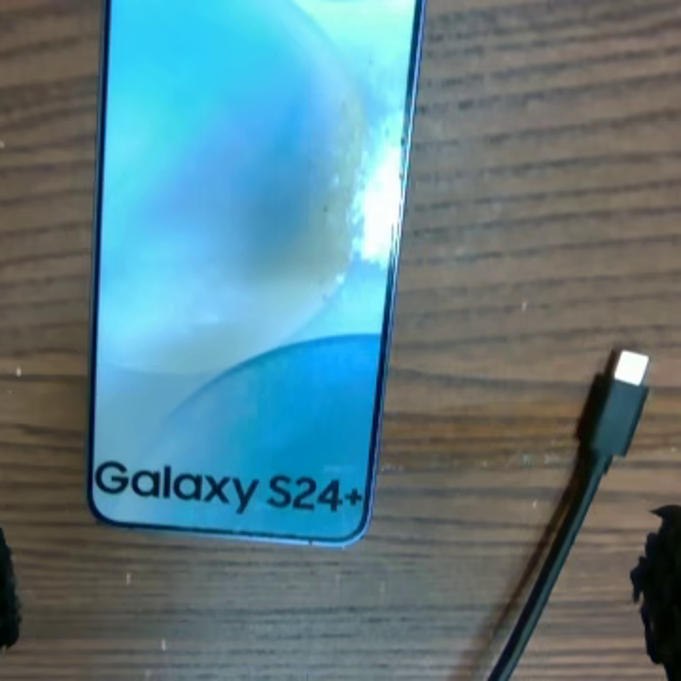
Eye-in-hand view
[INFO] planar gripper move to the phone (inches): left by 1 / up by 1
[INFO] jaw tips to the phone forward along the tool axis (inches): 3
